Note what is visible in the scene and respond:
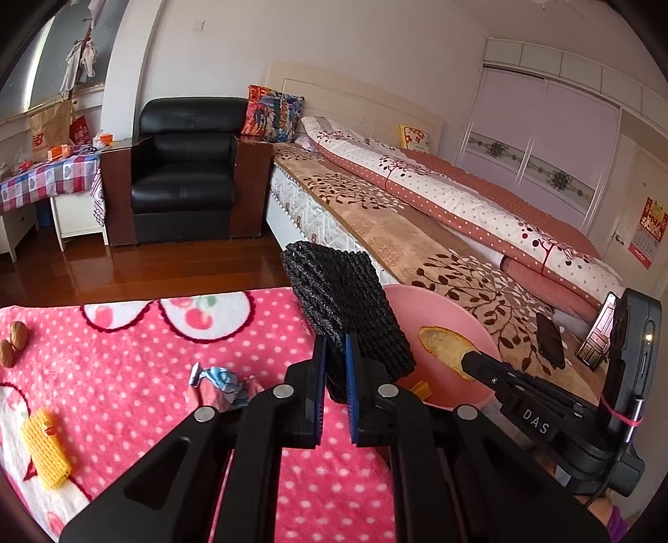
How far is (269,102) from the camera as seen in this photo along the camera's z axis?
4.409 ft

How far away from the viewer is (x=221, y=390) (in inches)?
7.18

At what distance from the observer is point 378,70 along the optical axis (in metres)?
1.62

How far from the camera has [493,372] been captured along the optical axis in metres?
0.15

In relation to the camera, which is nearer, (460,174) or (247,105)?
(247,105)

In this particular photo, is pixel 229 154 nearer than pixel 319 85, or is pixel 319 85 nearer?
pixel 229 154

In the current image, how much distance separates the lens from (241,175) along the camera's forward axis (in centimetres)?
115.4

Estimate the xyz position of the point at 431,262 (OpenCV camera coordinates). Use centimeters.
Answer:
(21.0, -2.8, 53.2)

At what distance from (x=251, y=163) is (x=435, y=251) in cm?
100.0

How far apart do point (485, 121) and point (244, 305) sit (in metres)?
3.20

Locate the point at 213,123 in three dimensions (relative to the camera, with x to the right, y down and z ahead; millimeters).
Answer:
(-777, -963, 1294)

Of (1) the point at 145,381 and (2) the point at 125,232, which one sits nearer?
(1) the point at 145,381

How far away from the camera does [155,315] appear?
0.25 m

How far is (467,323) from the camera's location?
14.42 inches

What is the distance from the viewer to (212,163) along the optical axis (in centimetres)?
130.4

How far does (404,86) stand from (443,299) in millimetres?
2289

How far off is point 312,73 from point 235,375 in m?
1.98

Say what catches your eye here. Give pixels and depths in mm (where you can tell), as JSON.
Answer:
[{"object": "pink dotted blanket", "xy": [125, 367], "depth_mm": 191}, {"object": "peel", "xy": [445, 346], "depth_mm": 192}, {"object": "bed", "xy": [439, 217], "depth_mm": 714}, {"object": "crumpled wrapper", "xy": [221, 384], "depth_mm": 186}, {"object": "black foam net sleeve", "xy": [346, 308]}, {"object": "bucket", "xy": [418, 301], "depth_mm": 399}]
